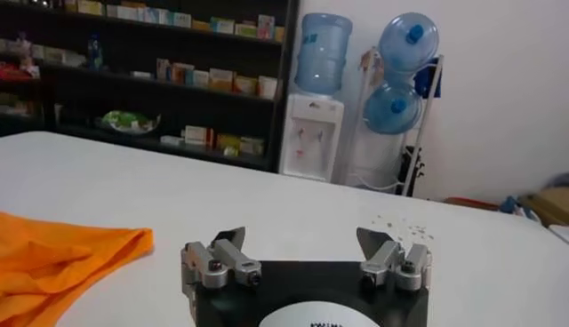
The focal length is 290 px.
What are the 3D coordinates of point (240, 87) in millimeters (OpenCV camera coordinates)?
(-295, -478, 1805)

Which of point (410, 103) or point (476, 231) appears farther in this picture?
point (410, 103)

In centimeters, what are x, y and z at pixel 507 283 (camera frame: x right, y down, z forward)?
(30.7, 16.5, 40.3)

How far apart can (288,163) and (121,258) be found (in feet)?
4.36

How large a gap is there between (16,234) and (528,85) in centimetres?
229.5

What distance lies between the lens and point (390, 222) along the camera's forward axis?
52.5 centimetres

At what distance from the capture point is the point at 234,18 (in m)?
1.76

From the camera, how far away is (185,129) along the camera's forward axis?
202.9 cm

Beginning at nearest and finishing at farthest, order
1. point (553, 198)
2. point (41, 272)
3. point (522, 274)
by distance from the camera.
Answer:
point (41, 272), point (522, 274), point (553, 198)

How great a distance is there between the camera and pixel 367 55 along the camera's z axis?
1503 mm

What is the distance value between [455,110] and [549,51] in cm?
56.1

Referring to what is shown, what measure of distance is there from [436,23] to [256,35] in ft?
3.42

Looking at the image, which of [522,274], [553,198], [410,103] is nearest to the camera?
[522,274]

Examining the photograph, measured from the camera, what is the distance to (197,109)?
197.3 cm

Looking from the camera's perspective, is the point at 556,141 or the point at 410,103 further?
the point at 556,141

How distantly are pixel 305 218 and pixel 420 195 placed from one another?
5.769 ft

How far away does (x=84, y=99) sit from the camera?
2.05 m

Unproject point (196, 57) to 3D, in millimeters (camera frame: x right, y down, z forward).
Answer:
(-596, -696, 1880)

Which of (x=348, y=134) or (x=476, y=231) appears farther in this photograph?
(x=348, y=134)

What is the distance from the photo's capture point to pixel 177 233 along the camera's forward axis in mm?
412

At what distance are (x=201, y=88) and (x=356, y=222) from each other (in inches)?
57.14

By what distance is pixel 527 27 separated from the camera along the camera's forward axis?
1.62m

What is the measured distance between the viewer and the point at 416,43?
1.33 metres
